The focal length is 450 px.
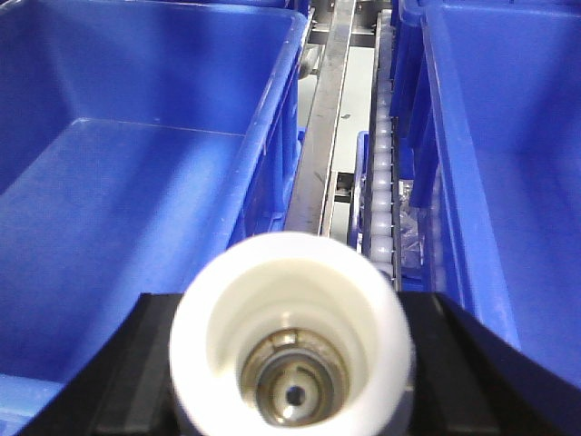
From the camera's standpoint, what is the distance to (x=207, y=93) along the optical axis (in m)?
0.569

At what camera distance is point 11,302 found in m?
0.411

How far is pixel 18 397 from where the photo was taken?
0.593 feet

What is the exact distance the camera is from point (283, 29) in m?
0.494

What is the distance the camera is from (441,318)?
9.5 centimetres

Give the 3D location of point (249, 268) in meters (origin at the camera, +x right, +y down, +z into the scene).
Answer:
(-0.009, 0.014, 0.093)

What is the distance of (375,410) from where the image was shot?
74 mm

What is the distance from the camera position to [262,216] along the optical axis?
42.7cm

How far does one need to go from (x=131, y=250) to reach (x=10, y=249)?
120 millimetres

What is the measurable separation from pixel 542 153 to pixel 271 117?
36.8 centimetres

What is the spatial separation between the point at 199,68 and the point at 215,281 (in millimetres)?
504

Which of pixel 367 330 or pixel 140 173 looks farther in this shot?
pixel 140 173

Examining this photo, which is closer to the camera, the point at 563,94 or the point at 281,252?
the point at 281,252

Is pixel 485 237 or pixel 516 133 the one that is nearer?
pixel 485 237

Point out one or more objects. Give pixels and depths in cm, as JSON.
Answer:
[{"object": "roller rail", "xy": [381, 182], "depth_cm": 55.6}, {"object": "blue box", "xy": [508, 136], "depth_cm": 53.4}, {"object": "white-ended valve", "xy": [290, 301], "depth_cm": 10.3}]

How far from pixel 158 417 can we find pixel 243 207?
8.19 inches

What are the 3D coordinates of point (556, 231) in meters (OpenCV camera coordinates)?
(0.276, 0.029, 0.465)

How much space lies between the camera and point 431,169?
0.417 metres
